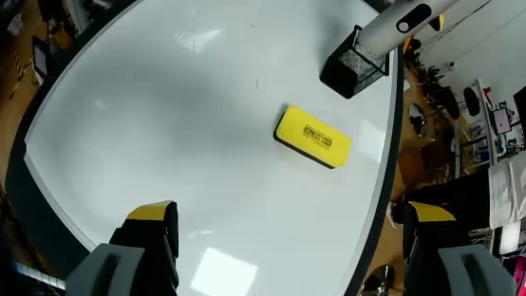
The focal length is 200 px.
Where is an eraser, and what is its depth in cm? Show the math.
Pixel: (313, 136)
Edges: (305, 155), (323, 122)
Apparent size = √((323 − 305)² + (155 − 122)²) = 38 px
Actual size ≈ 5.4 cm
Depth = focal length × actual size / apparent size = 200 × 5.4 / 38 = 28.4 cm
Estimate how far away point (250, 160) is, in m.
0.252
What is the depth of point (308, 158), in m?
0.285
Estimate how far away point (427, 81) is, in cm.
220.6
